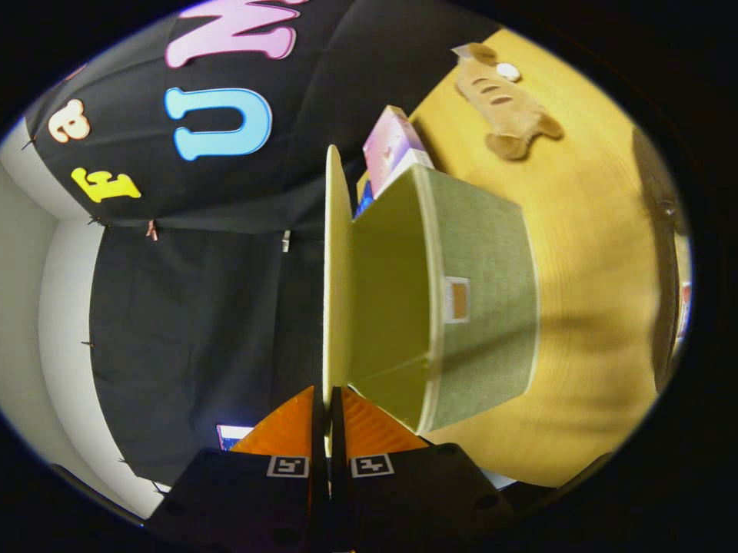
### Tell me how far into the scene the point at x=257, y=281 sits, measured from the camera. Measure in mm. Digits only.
1040

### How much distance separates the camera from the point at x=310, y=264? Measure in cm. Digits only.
114.5

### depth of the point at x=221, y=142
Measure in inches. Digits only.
22.4

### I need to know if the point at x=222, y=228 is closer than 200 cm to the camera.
Yes

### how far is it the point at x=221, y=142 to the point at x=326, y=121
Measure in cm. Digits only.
32.8

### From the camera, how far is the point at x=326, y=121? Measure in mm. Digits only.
569

